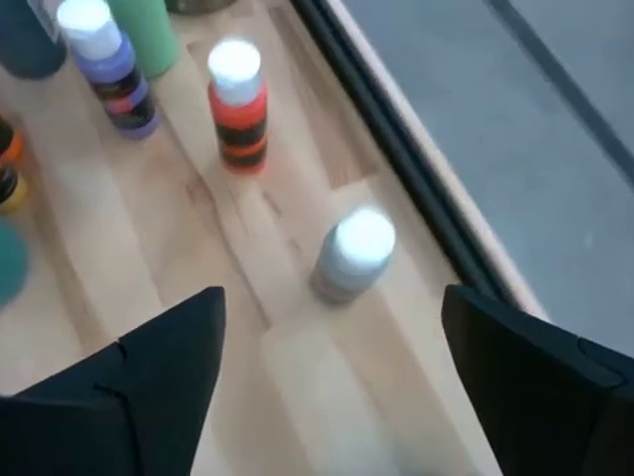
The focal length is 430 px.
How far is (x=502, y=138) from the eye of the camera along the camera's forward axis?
53.32 inches

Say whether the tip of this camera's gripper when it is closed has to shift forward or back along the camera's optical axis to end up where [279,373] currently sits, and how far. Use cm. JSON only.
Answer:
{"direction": "forward", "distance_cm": 15.5}

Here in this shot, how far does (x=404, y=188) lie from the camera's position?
1.028ft

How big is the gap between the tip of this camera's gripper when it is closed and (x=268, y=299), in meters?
0.175

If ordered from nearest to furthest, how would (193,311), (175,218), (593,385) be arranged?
(593,385), (193,311), (175,218)

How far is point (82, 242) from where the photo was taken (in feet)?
0.912

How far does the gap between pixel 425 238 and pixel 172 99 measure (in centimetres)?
21.3

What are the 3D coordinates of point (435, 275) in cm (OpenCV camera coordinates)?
(8.0, 2.5, 29.4)

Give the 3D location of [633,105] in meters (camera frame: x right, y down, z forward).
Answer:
(1.059, -0.444, 1.451)

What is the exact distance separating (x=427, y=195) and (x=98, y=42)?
0.218 metres

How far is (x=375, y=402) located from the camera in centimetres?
26.5

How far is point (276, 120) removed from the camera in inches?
12.67

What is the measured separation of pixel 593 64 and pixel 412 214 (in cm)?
159.4

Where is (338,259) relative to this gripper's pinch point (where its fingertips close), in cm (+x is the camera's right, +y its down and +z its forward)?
(0.3, -0.8, 8.7)

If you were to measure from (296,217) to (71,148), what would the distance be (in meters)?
0.168

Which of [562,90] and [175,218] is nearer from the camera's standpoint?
[175,218]

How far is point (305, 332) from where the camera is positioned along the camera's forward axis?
274 millimetres

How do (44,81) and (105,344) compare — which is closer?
(105,344)

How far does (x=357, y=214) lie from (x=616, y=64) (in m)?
1.762

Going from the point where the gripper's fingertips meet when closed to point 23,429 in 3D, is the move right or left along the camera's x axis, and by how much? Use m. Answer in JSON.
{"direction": "left", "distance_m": 0.034}

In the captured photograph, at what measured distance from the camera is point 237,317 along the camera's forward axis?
0.273m

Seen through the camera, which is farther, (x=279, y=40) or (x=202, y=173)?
(x=279, y=40)

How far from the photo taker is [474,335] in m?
0.094

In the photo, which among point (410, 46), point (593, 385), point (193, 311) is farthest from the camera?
point (410, 46)

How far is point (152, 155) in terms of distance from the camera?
0.995 feet

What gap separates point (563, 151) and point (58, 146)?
144.5 cm

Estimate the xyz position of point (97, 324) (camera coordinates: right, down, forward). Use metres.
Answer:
(-0.137, 0.054, 0.263)
